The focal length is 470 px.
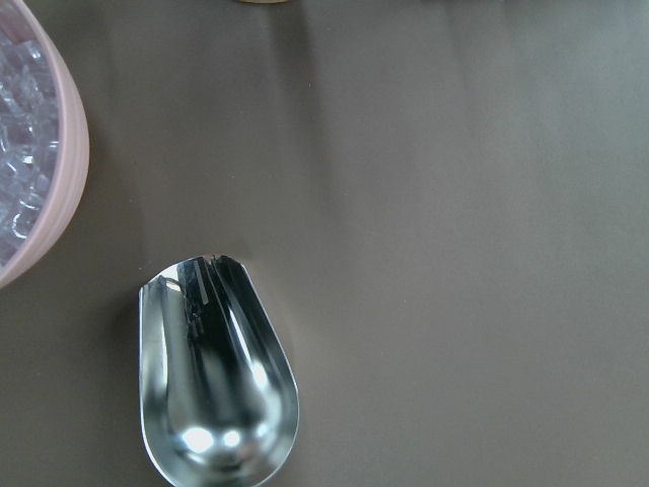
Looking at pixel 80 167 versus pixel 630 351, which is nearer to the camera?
pixel 80 167

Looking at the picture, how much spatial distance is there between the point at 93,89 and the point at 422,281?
262mm

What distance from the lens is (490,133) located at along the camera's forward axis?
0.33 meters

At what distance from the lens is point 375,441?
328mm

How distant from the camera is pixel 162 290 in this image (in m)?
0.30

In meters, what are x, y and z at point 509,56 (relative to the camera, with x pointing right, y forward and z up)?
(0.130, 0.332, 0.132)

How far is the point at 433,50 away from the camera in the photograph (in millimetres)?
330

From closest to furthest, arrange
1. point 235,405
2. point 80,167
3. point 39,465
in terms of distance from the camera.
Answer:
point 80,167 → point 235,405 → point 39,465

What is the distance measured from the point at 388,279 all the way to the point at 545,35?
0.677 feet

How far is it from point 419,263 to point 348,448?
0.456ft

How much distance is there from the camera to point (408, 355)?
32.9 centimetres

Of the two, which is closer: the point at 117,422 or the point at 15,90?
the point at 15,90

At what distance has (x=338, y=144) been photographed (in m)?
0.33

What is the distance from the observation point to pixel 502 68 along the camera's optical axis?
332mm

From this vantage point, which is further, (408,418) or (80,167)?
(408,418)

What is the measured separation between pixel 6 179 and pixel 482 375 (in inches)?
12.72

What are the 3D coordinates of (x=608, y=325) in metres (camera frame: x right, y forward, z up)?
(0.203, 0.335, -0.059)

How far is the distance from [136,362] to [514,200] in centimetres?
28.7

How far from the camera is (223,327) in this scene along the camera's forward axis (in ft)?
0.99

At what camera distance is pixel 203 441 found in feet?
0.96

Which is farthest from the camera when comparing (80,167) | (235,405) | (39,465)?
(39,465)

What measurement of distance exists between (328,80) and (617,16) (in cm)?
21.4

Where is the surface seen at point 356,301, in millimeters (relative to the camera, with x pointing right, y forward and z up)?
(21, 328, -42)
